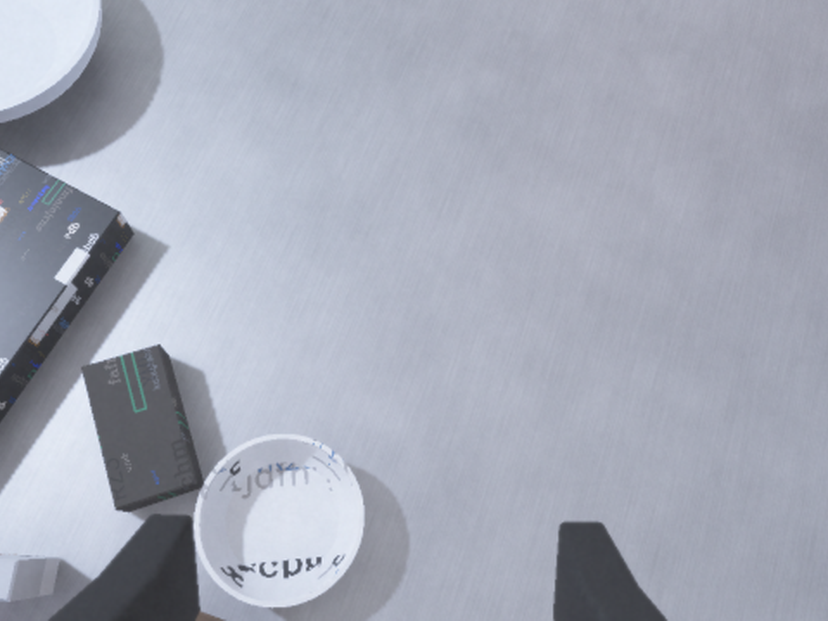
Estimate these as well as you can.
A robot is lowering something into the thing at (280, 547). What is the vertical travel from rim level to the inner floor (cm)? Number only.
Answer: 2.0
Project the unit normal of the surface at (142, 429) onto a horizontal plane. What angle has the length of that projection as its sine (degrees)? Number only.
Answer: 0
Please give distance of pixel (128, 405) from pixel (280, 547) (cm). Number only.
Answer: 8.0
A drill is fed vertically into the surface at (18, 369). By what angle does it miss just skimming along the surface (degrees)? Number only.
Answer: 1
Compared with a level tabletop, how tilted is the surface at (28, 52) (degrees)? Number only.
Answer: 0
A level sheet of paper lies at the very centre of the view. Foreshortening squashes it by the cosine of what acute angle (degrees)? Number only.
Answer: 18
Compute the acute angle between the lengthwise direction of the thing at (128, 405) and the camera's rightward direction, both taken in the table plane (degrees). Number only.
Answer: 71
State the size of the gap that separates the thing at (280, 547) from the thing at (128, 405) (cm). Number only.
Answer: 0.3
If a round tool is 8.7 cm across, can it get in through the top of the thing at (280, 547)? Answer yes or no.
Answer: no
